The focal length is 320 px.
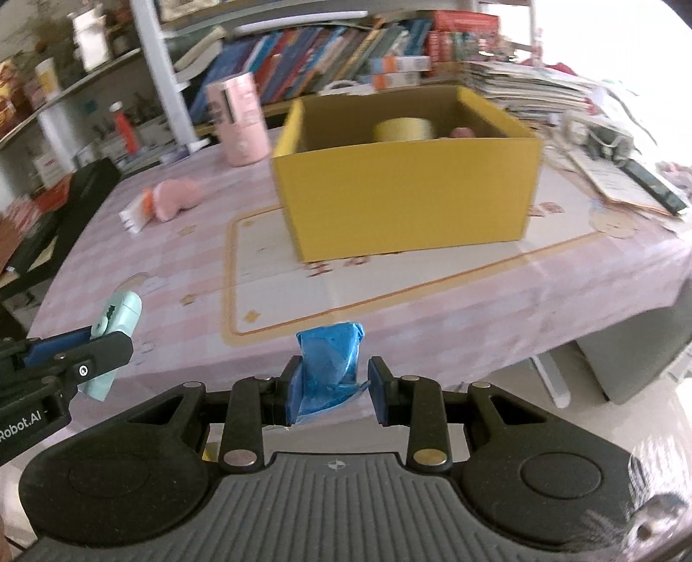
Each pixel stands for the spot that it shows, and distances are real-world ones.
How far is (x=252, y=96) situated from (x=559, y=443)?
0.591m

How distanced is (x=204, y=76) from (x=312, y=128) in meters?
0.468

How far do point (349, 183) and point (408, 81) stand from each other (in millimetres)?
612

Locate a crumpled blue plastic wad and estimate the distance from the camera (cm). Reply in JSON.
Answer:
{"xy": [331, 363], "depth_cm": 13.8}

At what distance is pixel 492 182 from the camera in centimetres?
25.9

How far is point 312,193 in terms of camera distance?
0.272 meters

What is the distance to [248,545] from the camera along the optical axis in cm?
3.4

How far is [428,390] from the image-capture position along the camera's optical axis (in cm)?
8.7

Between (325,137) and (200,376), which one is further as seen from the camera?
(325,137)

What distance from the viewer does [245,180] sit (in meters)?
0.499

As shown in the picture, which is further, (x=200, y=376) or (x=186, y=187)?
(x=186, y=187)

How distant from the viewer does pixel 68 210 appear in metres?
0.531

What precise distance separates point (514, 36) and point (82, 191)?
1.236 metres

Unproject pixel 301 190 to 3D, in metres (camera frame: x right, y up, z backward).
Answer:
(-0.028, 0.083, -0.270)

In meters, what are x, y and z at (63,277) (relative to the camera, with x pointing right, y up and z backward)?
(-0.466, 0.016, -0.416)

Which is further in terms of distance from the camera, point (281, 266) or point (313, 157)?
point (281, 266)

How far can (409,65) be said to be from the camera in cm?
64.3

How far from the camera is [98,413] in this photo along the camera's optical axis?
0.909ft
